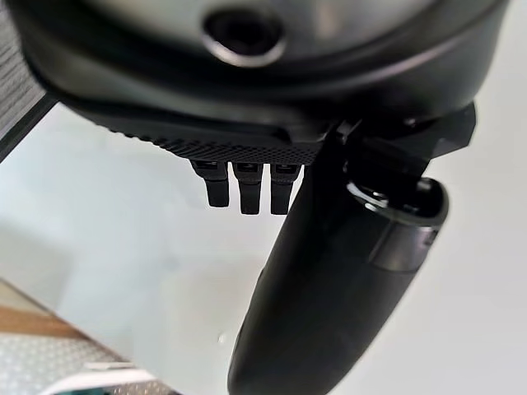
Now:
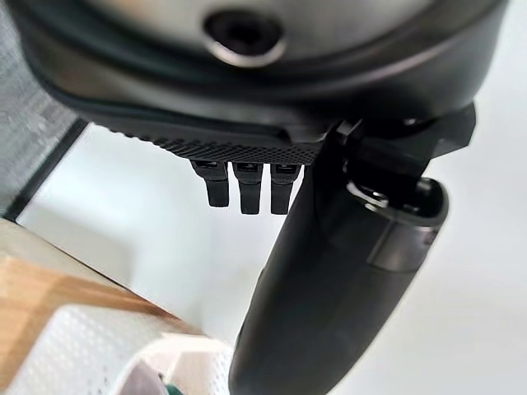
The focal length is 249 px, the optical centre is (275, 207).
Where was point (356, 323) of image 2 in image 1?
on the gripper
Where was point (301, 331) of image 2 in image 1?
on the gripper
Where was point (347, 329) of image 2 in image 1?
on the gripper
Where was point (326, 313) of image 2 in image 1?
on the gripper
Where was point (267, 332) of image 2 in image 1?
on the gripper
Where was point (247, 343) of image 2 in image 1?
on the gripper
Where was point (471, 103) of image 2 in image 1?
on the gripper
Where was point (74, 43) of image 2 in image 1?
on the gripper
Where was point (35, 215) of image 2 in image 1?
out of view
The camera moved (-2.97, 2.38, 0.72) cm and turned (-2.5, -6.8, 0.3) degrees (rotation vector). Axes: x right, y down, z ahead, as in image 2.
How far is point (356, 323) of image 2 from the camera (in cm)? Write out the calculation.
Match in image 1: it moves with the camera, so can't triangulate
Depth by eye ≈ 6.5 cm
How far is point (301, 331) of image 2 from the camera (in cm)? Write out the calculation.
Match in image 1: it moves with the camera, so can't triangulate
Depth by eye ≈ 7.1 cm
